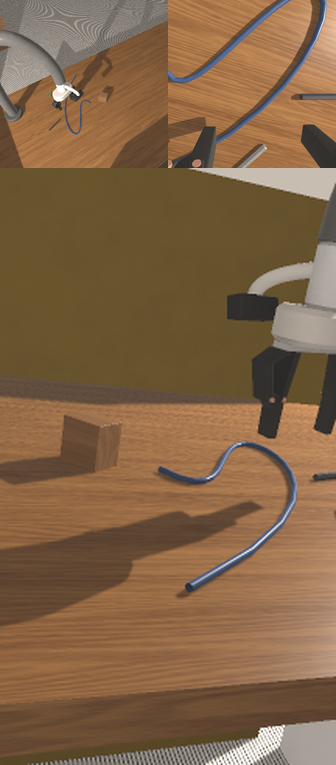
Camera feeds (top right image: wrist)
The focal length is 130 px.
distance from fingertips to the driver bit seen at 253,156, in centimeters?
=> approximately 8.9 centimeters
